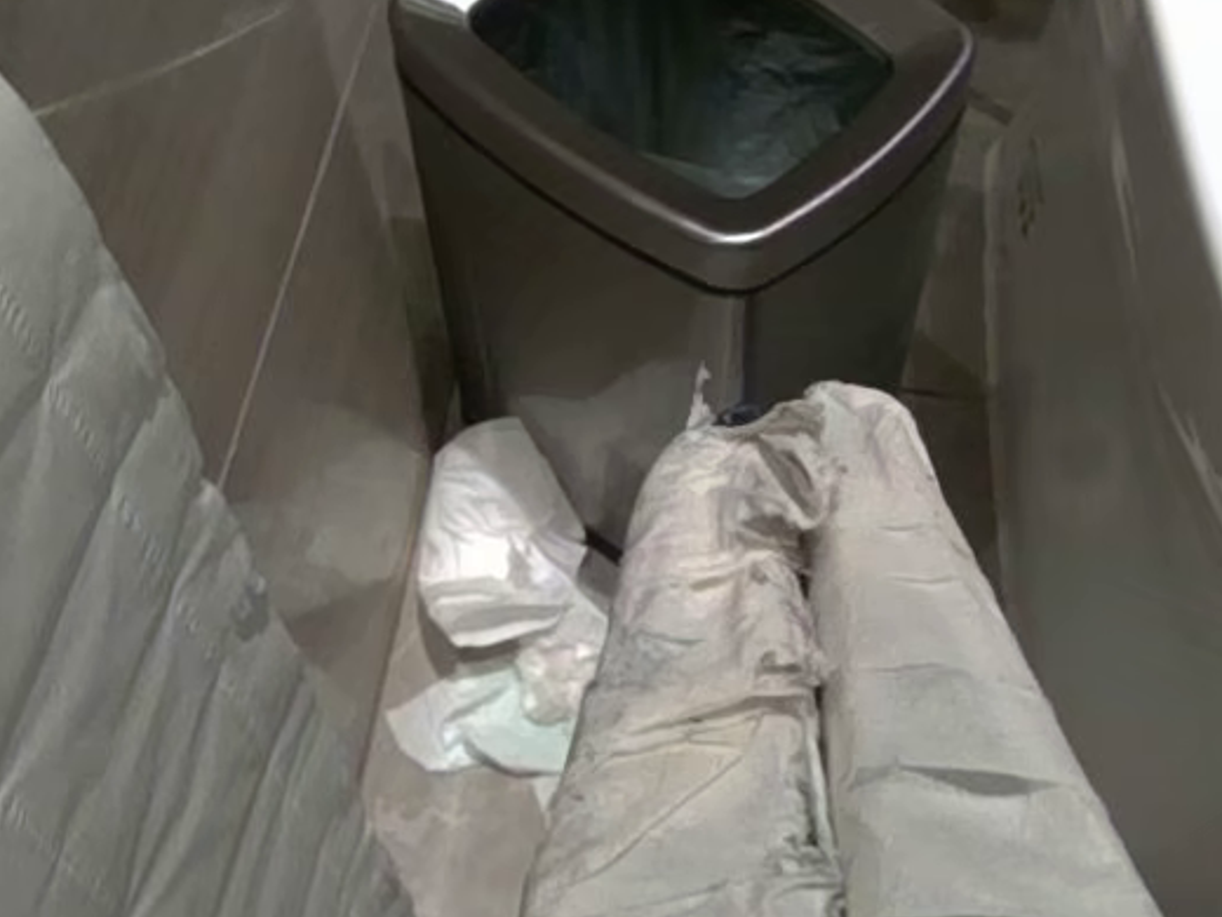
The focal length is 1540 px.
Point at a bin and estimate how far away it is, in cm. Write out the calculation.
Pixel: (680, 71)
Edges: (442, 294), (935, 5)
Size in the image = √((935 - 442)² + (294 - 5)²) = 571 px
Physical size ≈ 27.3 cm
Depth = focal length × physical size / size in the image = 1540 × 27.3 / 571 = 73.6 cm
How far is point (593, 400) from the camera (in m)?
0.77
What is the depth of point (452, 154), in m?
0.68
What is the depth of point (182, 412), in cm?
26.1
